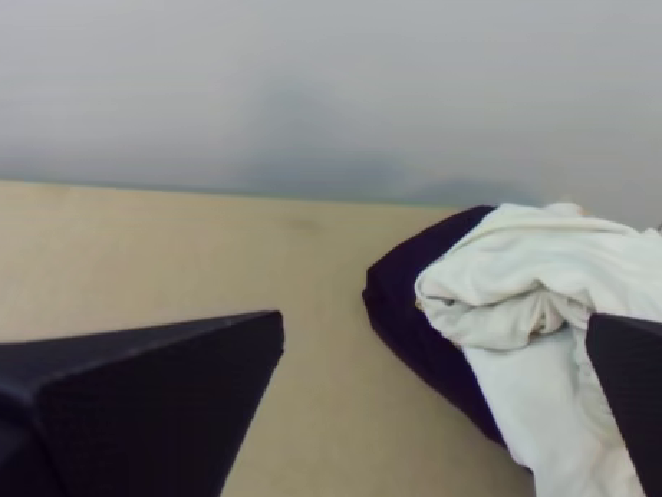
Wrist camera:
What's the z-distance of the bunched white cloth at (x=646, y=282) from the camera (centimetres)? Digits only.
27
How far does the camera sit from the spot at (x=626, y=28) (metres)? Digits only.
0.46
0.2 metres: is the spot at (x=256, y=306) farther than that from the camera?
Yes
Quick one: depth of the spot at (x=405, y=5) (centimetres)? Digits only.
45
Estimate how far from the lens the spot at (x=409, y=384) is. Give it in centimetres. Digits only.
39
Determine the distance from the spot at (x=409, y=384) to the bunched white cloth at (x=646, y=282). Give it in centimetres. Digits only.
21
